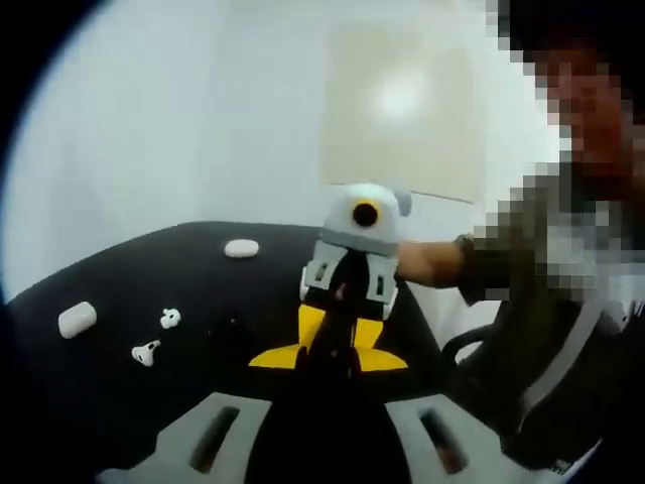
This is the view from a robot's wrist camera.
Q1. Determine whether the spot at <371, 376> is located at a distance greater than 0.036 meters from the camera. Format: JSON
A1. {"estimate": true}

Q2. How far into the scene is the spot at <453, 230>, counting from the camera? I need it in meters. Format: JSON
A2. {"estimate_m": 0.710}

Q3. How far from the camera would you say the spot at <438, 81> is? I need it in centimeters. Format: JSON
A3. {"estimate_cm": 53.5}

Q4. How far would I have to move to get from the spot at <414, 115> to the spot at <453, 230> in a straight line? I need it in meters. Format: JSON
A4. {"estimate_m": 0.444}

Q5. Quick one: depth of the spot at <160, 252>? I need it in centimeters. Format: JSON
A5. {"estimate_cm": 34.2}

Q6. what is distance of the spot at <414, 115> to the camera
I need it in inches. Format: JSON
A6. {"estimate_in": 23.5}

